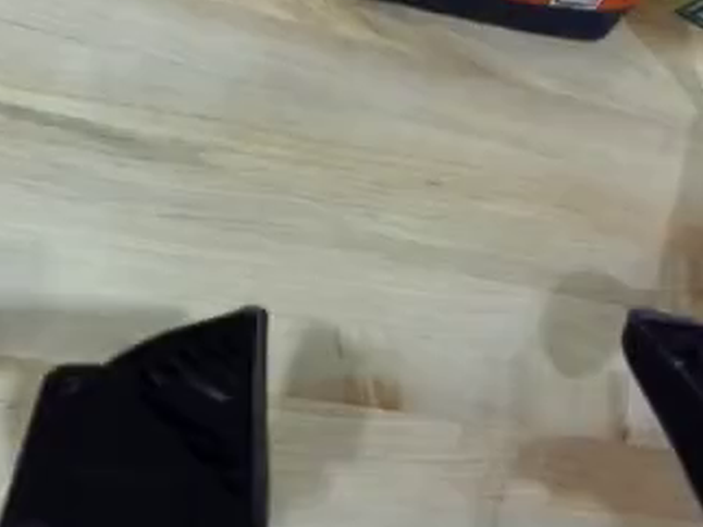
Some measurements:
**Question:** The spot at pixel (312, 7) further away than the spot at pixel (62, 55)? True or false?
**Answer:** true

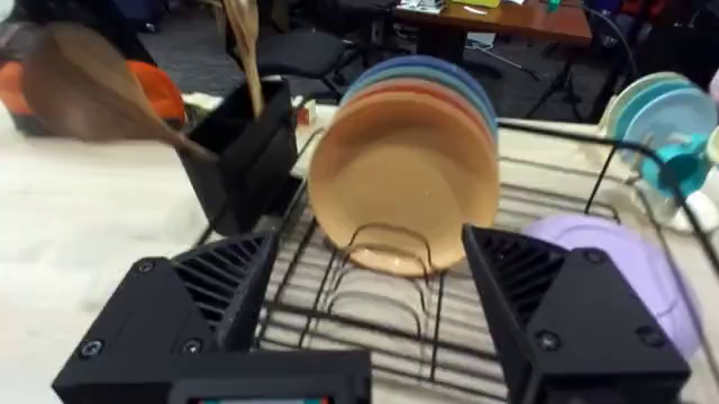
**Question:** The spot at pixel (598, 54) further away than the spot at pixel (112, 200)? True or false?
**Answer:** true

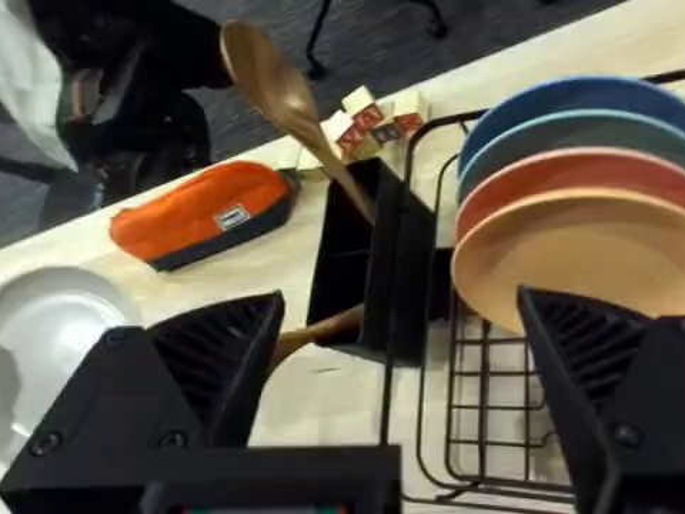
**Question:** The spot at pixel (487, 333) further away than the spot at pixel (29, 87)? True or false?
**Answer:** false

